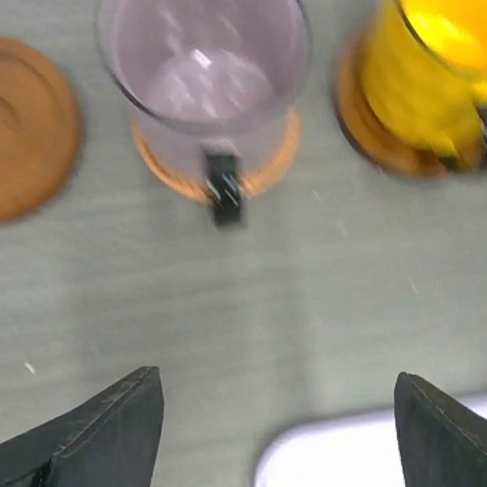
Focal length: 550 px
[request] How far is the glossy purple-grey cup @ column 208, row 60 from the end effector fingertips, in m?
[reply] Approximately 0.233 meters.
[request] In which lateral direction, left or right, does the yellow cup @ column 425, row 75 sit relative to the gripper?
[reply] Right, judging by the image.
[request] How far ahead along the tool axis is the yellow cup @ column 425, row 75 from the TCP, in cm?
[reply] About 16.8 centimeters.
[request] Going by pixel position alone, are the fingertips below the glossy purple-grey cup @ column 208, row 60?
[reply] Yes.
